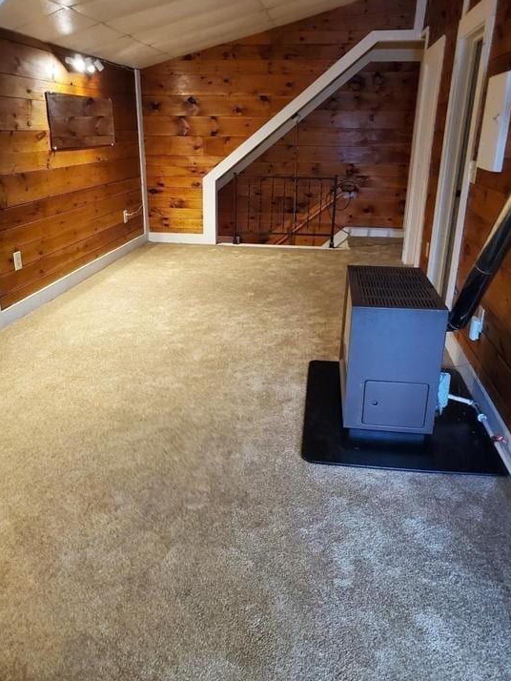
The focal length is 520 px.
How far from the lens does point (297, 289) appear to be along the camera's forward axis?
433 cm

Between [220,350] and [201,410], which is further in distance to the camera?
[220,350]

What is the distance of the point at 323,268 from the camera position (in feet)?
16.5

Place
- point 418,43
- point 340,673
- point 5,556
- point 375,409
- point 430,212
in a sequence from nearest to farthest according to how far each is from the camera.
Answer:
point 340,673 → point 5,556 → point 375,409 → point 430,212 → point 418,43

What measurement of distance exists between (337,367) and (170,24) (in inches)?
123

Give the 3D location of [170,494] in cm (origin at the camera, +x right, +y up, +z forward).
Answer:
(-30, -55, 187)

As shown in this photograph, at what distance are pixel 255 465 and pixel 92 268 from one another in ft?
10.7

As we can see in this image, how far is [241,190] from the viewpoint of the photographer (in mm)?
7182

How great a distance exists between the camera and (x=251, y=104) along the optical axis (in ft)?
18.0

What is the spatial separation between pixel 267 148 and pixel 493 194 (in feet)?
15.5

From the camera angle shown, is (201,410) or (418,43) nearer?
(201,410)

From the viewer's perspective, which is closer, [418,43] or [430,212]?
[430,212]

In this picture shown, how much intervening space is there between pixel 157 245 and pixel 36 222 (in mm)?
2320

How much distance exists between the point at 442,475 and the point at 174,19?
3.82 metres

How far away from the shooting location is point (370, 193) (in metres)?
6.78

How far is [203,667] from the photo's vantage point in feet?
4.11

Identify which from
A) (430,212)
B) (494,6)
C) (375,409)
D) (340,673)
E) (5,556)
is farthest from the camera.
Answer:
(430,212)

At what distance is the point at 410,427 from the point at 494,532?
0.55 metres

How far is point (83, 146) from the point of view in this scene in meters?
4.32

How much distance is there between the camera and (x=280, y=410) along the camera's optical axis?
2.44m

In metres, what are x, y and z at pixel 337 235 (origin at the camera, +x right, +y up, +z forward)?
(1.06, 1.36, 6.77)

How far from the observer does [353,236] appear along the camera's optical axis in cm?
681

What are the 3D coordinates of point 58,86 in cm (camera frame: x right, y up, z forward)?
(-147, 189, 392)
